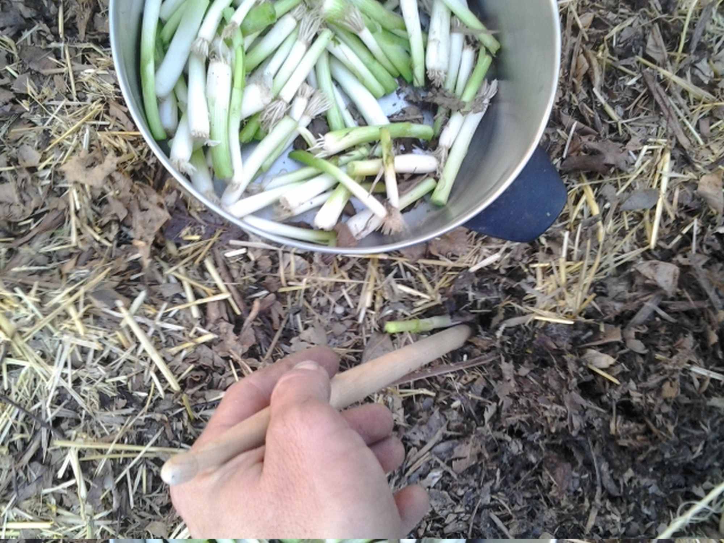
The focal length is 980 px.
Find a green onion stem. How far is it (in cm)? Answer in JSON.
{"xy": [341, 179], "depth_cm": 57.1}
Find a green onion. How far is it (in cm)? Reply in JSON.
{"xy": [219, 110], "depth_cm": 56.2}
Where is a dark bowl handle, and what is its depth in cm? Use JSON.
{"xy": [525, 203], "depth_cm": 54.7}
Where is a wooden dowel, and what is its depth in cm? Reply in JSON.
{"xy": [339, 399], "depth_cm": 49.2}
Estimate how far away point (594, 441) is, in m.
0.574
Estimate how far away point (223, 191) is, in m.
0.590
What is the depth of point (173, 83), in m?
0.570
